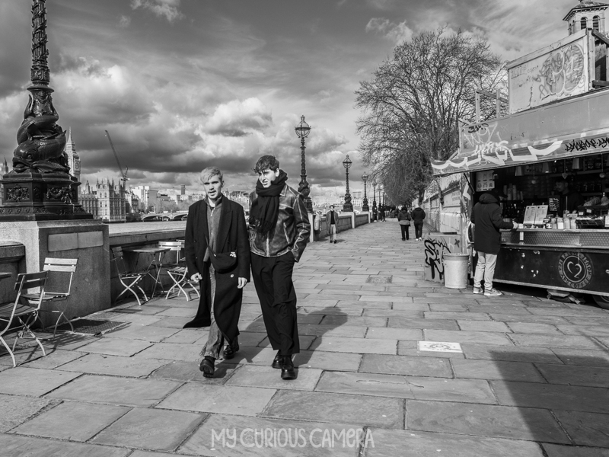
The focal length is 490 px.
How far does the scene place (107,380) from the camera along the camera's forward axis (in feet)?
13.5

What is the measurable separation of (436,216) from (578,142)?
2598cm

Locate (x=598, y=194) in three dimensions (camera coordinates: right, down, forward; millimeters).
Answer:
(5168, -594, 8725)

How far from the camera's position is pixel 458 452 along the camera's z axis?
2844 mm

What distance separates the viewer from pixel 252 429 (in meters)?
3.18

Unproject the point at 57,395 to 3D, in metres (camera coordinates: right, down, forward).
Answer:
(-1.92, 1.30, 3.76)

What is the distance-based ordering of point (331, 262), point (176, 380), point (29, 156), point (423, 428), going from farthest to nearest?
1. point (331, 262)
2. point (29, 156)
3. point (176, 380)
4. point (423, 428)

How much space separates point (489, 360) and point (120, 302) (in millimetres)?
5563

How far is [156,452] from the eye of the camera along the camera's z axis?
286 centimetres

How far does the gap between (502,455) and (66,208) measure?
5912 mm

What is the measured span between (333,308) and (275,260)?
346 cm

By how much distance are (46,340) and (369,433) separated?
4.00 m

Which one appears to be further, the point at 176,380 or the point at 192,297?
the point at 192,297

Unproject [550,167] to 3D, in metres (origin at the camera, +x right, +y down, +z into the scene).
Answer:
(4.56, -1.12, 9.21)

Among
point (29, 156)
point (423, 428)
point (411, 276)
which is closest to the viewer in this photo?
point (423, 428)

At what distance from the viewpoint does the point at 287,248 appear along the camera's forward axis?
4.19 m

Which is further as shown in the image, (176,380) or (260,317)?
(260,317)

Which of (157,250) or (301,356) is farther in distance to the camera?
(157,250)

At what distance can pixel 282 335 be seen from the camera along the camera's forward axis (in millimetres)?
4110

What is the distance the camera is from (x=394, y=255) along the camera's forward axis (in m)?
16.1

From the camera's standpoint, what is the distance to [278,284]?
13.5ft

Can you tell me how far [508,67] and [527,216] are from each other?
3.25 meters

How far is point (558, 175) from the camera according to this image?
30.5 ft
